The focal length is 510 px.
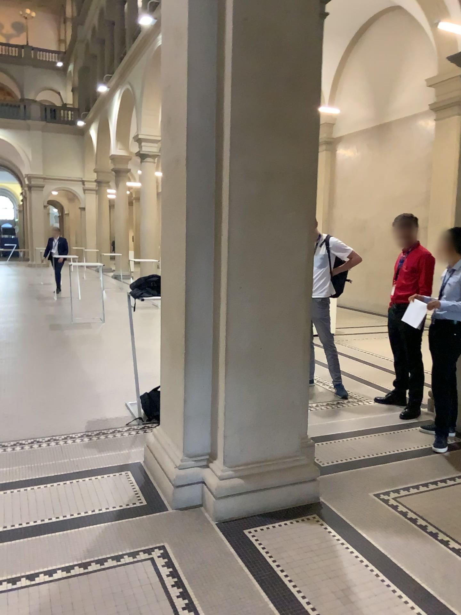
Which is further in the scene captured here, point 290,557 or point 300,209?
point 300,209

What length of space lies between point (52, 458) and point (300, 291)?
2134mm

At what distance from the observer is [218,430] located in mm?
3055

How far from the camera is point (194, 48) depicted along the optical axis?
2.94 m

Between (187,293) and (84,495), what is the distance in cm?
140

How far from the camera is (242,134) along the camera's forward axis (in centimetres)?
282

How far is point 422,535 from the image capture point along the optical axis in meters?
2.78

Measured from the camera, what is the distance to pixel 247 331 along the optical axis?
2.97 metres

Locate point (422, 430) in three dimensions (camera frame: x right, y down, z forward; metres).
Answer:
(1.63, 1.09, 4.31)

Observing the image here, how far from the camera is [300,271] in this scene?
10.5ft

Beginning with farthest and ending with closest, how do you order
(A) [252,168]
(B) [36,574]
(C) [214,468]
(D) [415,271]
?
(D) [415,271], (C) [214,468], (A) [252,168], (B) [36,574]

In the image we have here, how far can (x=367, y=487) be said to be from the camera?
3.31 meters

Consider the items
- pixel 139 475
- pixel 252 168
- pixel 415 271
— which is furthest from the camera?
pixel 415 271

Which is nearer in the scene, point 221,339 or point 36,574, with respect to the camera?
point 36,574

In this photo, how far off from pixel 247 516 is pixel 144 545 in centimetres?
62

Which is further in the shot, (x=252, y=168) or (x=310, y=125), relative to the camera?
(x=310, y=125)

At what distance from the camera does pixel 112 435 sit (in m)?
4.12

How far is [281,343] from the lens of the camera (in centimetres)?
307

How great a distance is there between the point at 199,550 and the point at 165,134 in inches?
94.9

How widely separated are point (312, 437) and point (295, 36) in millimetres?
2905

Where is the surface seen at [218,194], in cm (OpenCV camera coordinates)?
(-6, -61, 292)

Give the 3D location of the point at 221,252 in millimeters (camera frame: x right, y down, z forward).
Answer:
(-49, -277, 2922)

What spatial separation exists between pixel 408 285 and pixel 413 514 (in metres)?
2.27
